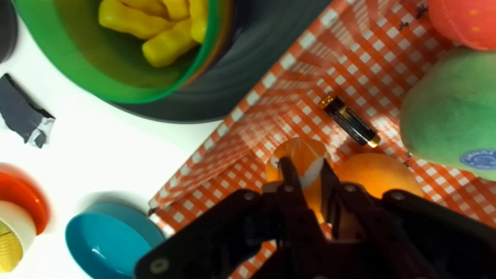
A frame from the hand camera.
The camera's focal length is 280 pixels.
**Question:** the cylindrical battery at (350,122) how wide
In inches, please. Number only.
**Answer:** 0.5

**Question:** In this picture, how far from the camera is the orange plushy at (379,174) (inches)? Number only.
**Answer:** 6.9

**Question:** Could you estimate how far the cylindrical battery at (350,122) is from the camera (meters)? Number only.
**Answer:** 0.197

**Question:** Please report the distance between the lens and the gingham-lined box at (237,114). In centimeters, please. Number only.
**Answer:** 11.8

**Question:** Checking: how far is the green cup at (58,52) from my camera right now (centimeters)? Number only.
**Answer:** 11.8

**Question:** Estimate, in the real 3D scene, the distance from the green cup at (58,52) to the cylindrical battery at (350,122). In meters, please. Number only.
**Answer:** 0.171

